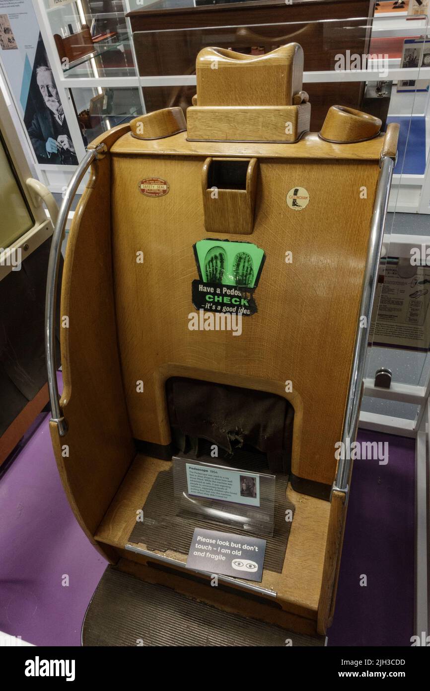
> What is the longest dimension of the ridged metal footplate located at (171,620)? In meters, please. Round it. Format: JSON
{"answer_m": 0.6}
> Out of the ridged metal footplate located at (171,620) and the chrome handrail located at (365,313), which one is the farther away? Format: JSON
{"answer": "ridged metal footplate"}
